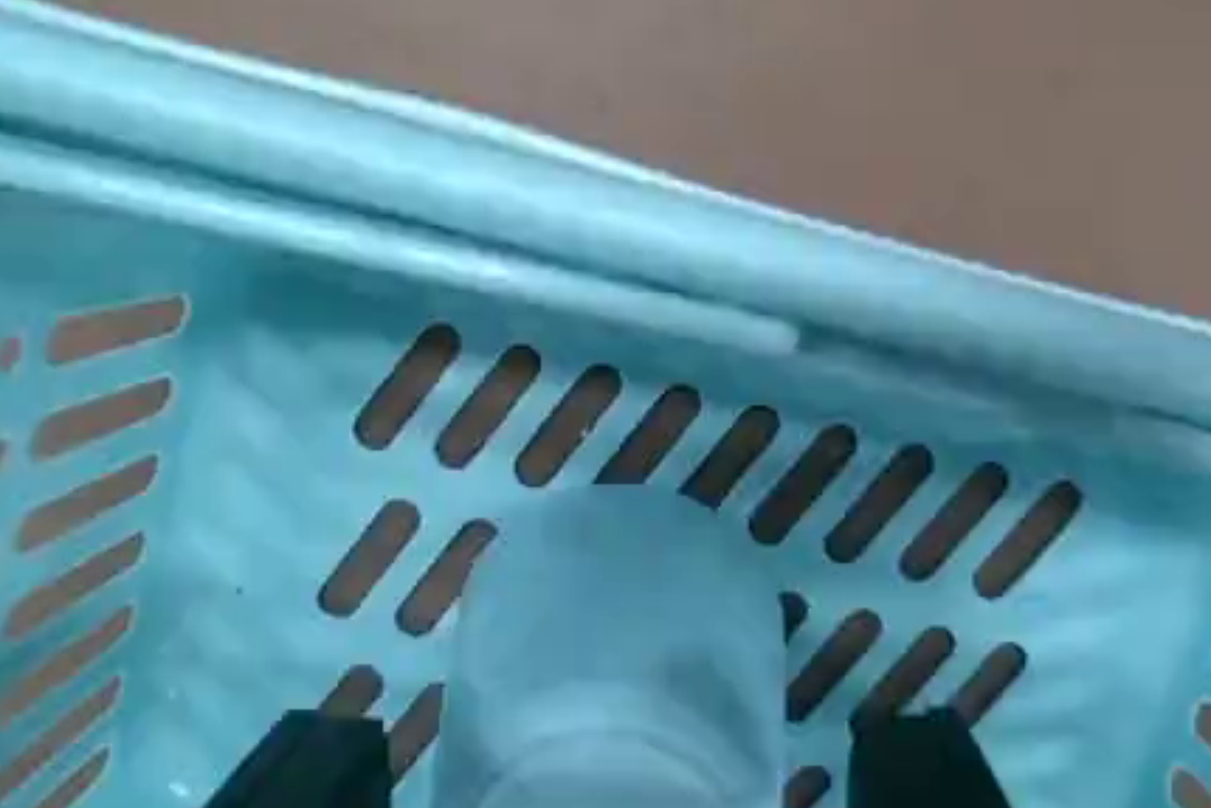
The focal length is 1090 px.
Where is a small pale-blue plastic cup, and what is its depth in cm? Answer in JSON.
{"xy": [609, 750], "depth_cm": 16.6}
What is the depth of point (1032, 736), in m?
0.26
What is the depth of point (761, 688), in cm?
20.1
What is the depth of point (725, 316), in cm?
9.2
